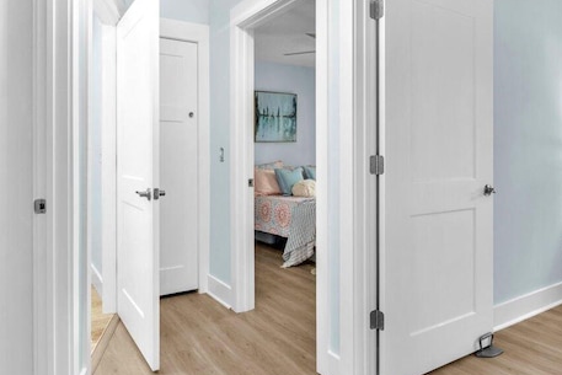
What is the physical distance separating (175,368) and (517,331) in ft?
6.65

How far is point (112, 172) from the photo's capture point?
9.12ft

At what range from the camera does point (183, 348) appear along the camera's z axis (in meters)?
2.34

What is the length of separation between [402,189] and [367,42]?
0.69 meters

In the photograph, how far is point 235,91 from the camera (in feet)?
9.17

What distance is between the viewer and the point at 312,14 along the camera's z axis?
388 centimetres

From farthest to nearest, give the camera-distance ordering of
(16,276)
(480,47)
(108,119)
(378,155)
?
(108,119) > (480,47) > (378,155) > (16,276)

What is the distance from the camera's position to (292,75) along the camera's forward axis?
6.26 m

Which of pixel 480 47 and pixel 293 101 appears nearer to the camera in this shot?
pixel 480 47

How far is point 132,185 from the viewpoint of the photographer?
7.65 feet

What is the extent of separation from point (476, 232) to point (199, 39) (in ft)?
7.68

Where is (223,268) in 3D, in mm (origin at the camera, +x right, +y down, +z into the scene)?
(-429, 596, 3077)

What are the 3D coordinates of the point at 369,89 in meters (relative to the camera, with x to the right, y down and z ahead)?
(0.39, -0.44, 1.81)

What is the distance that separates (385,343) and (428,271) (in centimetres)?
41

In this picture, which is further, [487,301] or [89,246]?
[487,301]

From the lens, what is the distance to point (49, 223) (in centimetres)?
151

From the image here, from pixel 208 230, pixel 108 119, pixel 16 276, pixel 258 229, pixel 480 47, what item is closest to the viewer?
pixel 16 276

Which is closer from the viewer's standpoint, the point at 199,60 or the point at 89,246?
the point at 89,246

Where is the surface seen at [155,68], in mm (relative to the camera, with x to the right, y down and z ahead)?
(-616, -587, 1968)

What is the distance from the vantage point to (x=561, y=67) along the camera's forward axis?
2892 mm

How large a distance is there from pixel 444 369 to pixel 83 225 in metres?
1.88

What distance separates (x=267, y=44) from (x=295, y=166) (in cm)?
200

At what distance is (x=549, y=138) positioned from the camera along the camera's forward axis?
286cm
